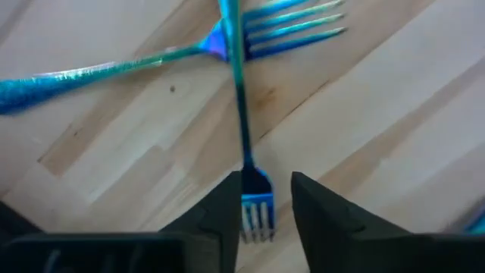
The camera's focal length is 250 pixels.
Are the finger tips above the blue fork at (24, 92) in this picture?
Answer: no
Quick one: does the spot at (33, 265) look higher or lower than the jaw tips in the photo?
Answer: lower
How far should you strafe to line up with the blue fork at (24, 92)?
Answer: left 5.6 in
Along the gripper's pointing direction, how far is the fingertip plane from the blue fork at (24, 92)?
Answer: 2.0 in
